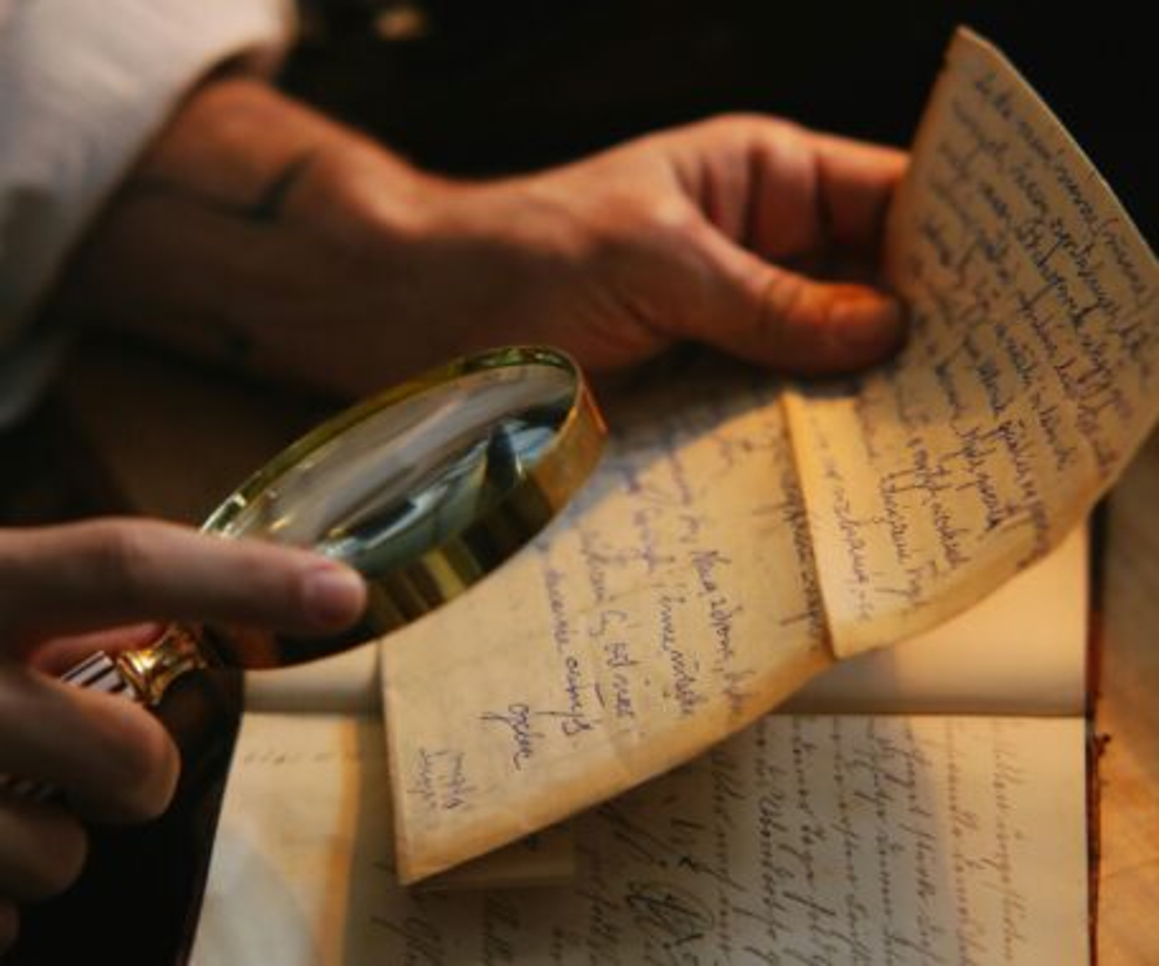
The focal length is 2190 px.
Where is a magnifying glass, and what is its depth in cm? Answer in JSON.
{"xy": [395, 507], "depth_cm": 40.7}
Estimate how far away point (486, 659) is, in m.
0.46
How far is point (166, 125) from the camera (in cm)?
56.9
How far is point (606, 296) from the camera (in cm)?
50.9
